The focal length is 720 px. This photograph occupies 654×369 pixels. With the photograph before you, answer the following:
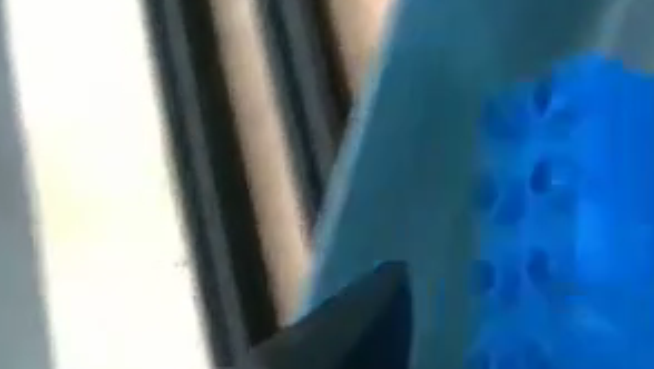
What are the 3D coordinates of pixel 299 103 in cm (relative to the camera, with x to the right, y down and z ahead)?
(-0.9, -2.9, 26.4)

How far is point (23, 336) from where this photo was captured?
1.846 metres

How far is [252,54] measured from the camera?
295mm

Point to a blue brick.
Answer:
(572, 243)

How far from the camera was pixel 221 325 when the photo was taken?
0.918ft

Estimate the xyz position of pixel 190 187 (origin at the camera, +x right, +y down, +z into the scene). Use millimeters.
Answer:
(-50, 1, 292)

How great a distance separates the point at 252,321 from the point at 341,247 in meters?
0.119

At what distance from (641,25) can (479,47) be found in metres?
0.057

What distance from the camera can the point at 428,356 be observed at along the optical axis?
196 mm

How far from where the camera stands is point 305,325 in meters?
0.083

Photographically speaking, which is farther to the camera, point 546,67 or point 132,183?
point 132,183

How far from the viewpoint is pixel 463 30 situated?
170 millimetres

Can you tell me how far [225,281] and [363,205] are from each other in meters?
0.125

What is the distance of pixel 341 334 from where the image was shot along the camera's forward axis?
0.080 metres

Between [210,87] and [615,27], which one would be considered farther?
[210,87]

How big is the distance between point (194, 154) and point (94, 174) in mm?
81

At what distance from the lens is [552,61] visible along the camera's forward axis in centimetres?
19.7

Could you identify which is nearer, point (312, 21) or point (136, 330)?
point (312, 21)
